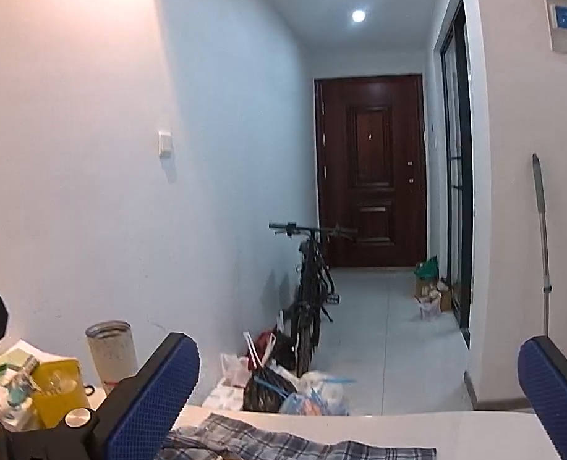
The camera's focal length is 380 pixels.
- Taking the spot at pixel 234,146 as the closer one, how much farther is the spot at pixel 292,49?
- 1.13 m.
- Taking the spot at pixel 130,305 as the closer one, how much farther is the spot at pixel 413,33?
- 1.93 m.
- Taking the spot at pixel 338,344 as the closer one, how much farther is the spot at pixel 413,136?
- 1.41 m.
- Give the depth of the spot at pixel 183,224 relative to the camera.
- 1.59 m.
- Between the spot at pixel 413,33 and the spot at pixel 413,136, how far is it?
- 1.17 m.
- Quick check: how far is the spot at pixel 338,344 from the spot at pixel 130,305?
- 1.63 m.
